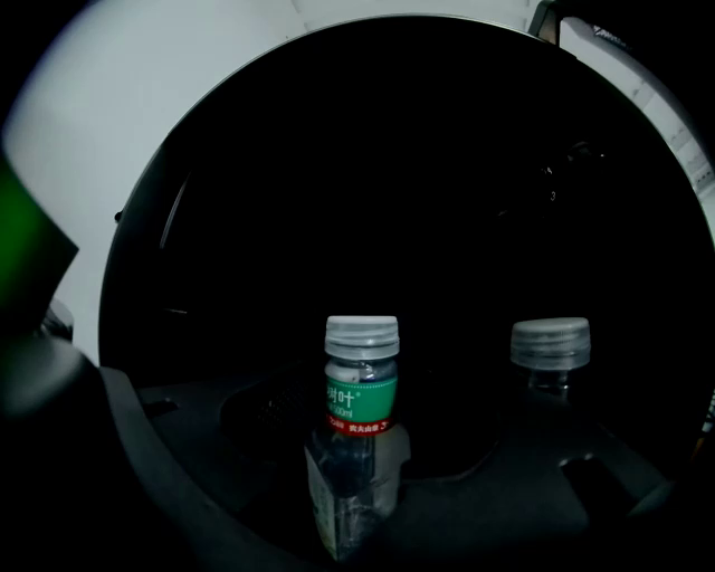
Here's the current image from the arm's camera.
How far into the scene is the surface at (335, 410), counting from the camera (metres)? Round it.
0.08 metres
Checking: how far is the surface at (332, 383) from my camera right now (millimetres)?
80 millimetres
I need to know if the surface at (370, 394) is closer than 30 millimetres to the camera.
no
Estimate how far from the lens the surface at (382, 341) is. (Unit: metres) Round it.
0.09 metres
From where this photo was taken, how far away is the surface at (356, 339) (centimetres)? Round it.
9 centimetres
